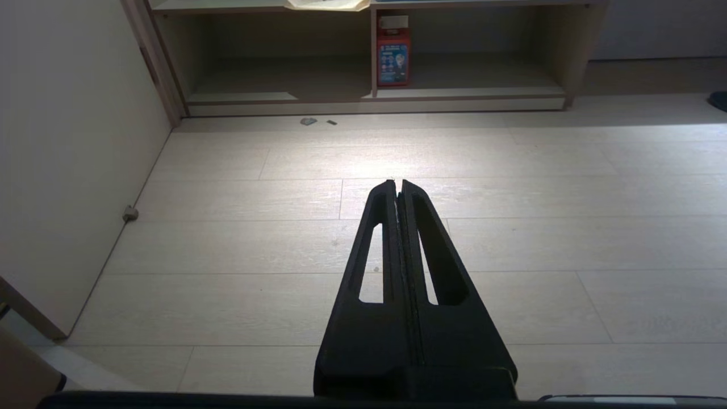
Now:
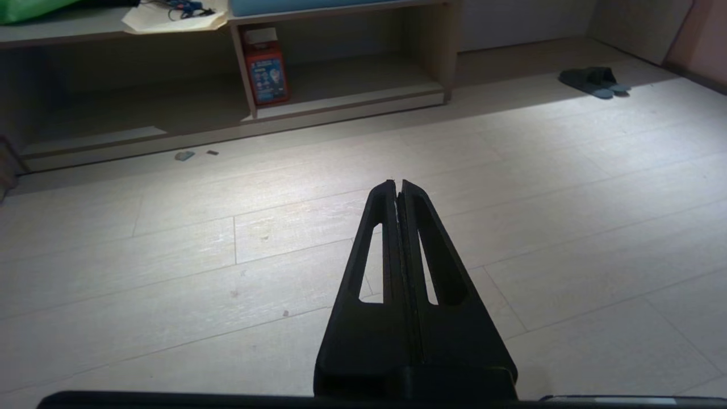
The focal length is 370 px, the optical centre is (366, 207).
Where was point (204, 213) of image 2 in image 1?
[318, 172]
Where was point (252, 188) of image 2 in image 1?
[362, 158]
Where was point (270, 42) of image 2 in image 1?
[401, 29]
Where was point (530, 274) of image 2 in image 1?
[626, 289]
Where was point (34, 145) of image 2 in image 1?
[197, 94]
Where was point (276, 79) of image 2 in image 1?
[400, 64]
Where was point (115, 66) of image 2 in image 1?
[264, 37]
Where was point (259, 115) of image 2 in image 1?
[378, 94]
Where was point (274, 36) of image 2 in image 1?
[405, 24]
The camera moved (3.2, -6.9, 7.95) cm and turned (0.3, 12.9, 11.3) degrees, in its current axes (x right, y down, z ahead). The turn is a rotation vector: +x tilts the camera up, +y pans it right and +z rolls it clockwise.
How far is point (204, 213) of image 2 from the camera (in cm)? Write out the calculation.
In image 1: (318, 172)
Lens distortion: small
With the camera's turn undone = (318, 172) rotated by (-0.3, -12.9, -11.3) degrees = (224, 191)
Disparity in y = 191 - 213 = -22 px
Pixels from centre = 191 - 207 = -16 px
Depth = (focal length * move down - pixels from centre * move ahead) / disparity = (370 * (-6.9) - (-16) * 7.95) / (-22) = (-2553 - (-127.2)) / (-22) = -2425.8 / (-22) = 110.3 cm
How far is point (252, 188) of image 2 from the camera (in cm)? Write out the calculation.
In image 1: (362, 158)
Lens distortion: small
With the camera's turn undone = (362, 158) rotated by (-0.3, -12.9, -11.3) degrees = (268, 169)
Disparity in y = 169 - 188 = -19 px
Pixels from centre = 169 - 207 = -38 px
Depth = (focal length * move down - pixels from centre * move ahead) / disparity = (370 * (-6.9) - (-38) * 7.95) / (-19) = (-2553 - (-302.1)) / (-19) = -2250.9 / (-19) = 118.5 cm
